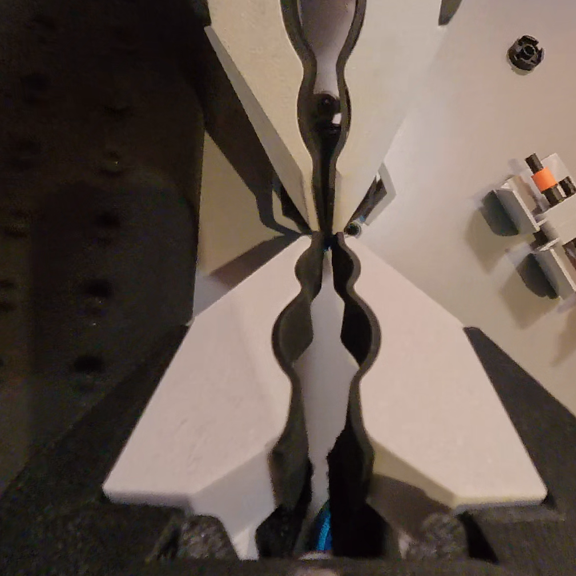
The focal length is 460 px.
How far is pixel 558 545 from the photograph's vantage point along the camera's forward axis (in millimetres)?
56

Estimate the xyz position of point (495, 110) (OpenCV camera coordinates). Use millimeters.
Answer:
(97, -82, 203)

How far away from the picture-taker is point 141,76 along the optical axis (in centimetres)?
15.7

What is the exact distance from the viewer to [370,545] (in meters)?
0.156

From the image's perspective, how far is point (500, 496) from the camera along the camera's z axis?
0.203ft

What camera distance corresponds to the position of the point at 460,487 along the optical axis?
6.3 cm

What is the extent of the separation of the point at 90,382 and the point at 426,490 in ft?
0.341

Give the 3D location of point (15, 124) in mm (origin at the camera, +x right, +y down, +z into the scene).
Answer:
(-81, -50, 147)

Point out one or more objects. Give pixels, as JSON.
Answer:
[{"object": "tiny blue pin", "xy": [355, 227]}]

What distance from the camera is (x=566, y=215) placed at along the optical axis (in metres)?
0.183

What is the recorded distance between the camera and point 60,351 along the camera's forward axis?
0.136 metres

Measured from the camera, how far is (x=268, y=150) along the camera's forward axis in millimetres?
135
